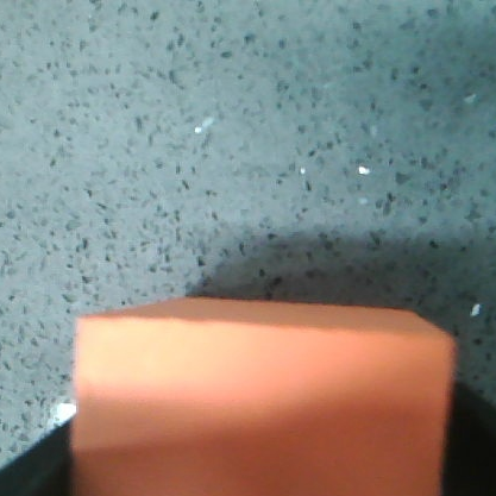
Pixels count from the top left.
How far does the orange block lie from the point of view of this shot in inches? around 3.5 in
